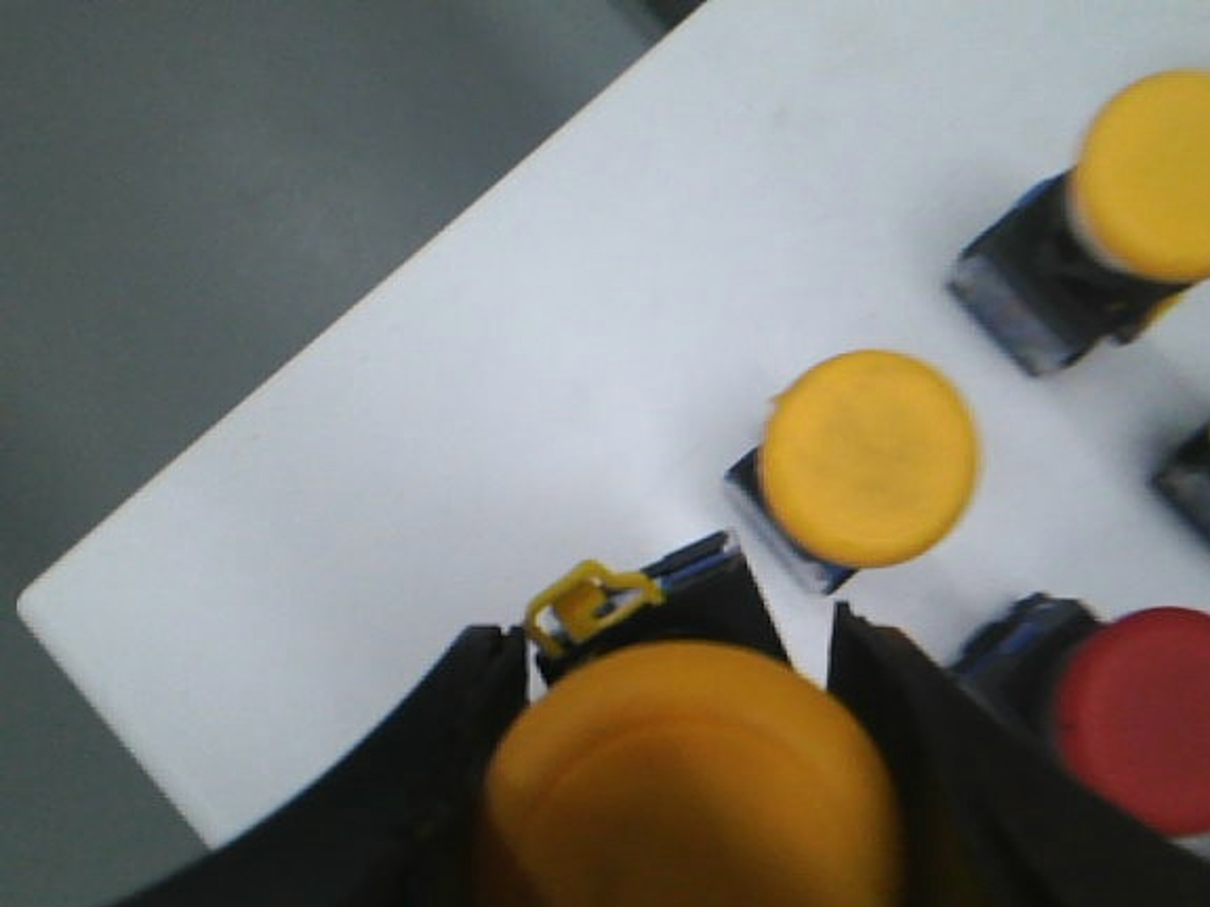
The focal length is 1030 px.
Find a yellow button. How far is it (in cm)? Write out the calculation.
Position in the image: (868, 461)
Opposite edges: (791, 537), (948, 380)
Size in pixels = √((948 − 791)² + (537 − 380)²) = 222 px
Physical size ≈ 3.8 cm
Distance from the camera = focal length × physical size / size in pixels = 1030 × 3.8 / 222 = 17.6 cm
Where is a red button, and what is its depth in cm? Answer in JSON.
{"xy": [1166, 714], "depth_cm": 16.9}
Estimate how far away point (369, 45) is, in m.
1.030
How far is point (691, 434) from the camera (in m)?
0.250
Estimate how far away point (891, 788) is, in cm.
9.9
